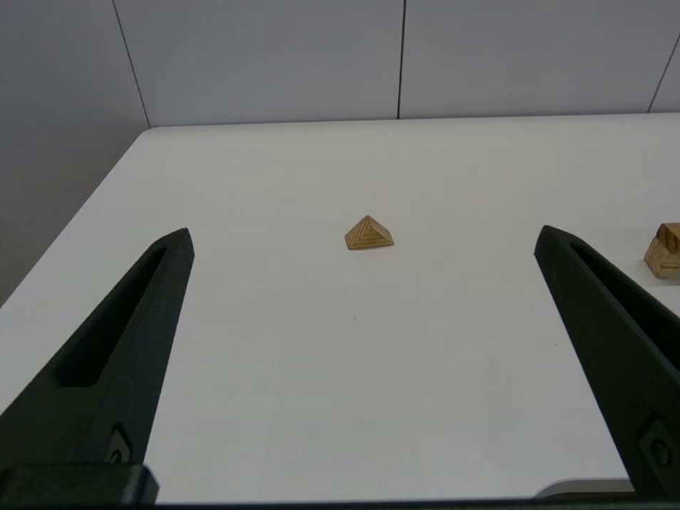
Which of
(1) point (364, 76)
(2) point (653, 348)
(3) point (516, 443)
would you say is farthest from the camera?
(1) point (364, 76)

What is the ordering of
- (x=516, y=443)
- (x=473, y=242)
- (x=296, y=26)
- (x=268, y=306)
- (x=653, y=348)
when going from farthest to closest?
(x=296, y=26) → (x=473, y=242) → (x=268, y=306) → (x=516, y=443) → (x=653, y=348)

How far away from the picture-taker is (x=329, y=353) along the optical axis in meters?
0.363

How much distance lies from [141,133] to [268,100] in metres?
0.200

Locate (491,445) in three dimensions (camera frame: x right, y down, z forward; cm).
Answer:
(10.0, 12.6, 30.0)

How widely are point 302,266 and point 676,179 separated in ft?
1.566

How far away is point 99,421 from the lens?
0.069m

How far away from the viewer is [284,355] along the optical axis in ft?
1.184

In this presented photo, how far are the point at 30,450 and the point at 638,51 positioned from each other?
2.736ft

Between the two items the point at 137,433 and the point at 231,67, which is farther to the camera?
the point at 231,67

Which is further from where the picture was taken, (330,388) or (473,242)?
(473,242)

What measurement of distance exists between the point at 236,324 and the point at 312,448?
13.1 cm

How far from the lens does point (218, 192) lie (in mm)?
558

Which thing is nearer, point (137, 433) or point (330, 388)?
point (137, 433)

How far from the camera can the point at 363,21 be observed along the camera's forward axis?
635 millimetres

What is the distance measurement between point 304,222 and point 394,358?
0.674ft

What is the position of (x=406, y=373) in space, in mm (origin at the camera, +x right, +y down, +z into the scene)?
(50, 90, 346)

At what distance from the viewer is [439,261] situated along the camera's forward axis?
44.9cm

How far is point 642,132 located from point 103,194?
0.749 m

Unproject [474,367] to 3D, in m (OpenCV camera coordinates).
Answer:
(0.103, 0.086, 0.349)

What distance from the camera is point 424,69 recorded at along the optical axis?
0.677 metres

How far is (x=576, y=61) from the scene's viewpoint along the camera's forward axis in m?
0.674

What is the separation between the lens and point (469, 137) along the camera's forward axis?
0.665 meters
